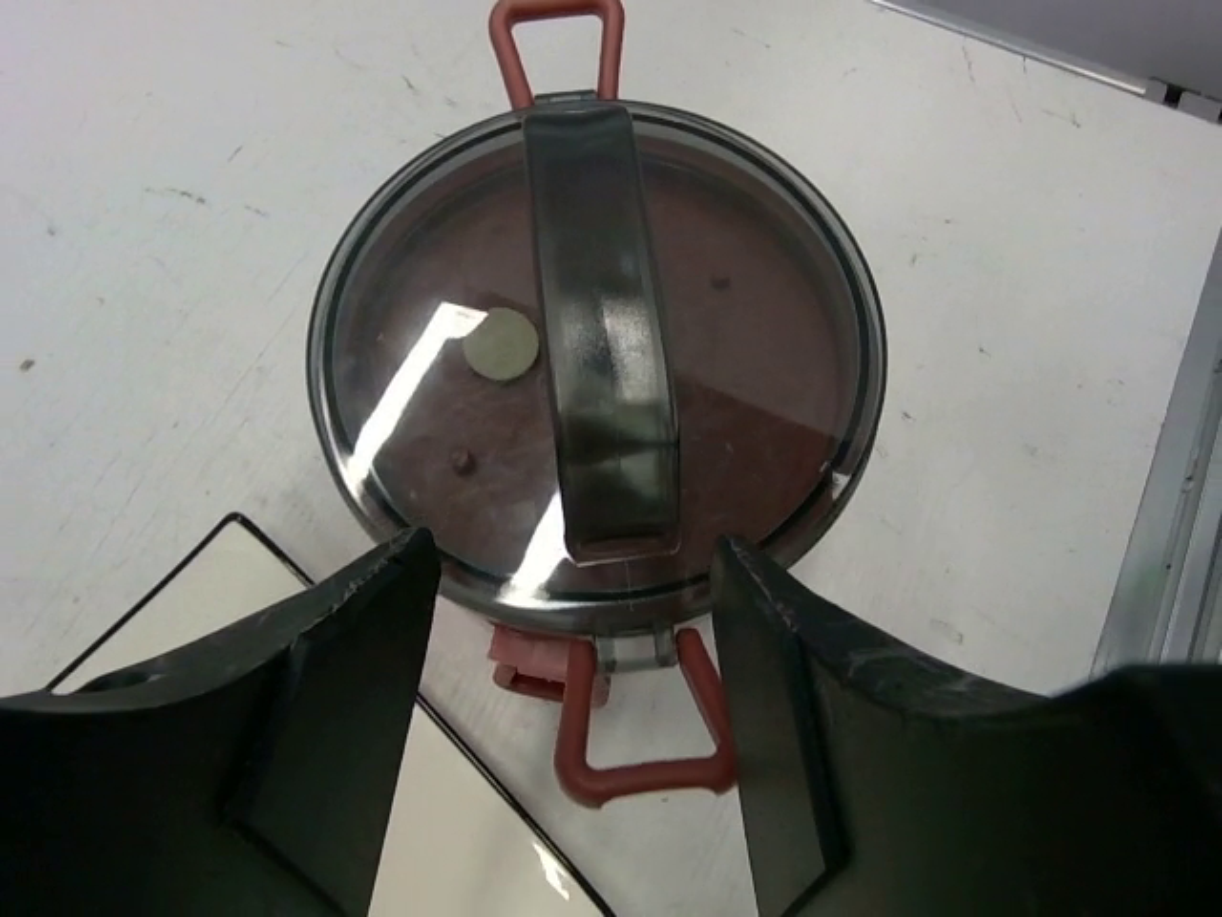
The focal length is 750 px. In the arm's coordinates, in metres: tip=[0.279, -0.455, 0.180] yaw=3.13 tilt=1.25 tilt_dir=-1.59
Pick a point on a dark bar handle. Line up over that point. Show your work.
Dark bar handle: pixel (602, 352)
Where the gripper would land: (571, 567)
Error right in the image: about 0.006 m
Error up in the image: about 0.035 m
Image right, in the arm's axes = (cos(yaw), sin(yaw)) = (cos(3.13), sin(3.13)) = (-1.000, 0.012)
Image up, in the arm's axes = (-sin(yaw), cos(yaw)) = (-0.012, -1.000)
Move = error right * image right + error up * image up = 0.006 * (-1.000, 0.012) + 0.035 * (-0.012, -1.000) = (-0.006, -0.035) m
Goal = tip + move = (0.279, -0.455) + (-0.006, -0.035) = (0.273, -0.490) m
Distance to move = sqrt((-0.006)^2 + (-0.035)^2) = 0.036 m
Lined up already (within 0.02 m)? 0.036 >= 0.02, so no
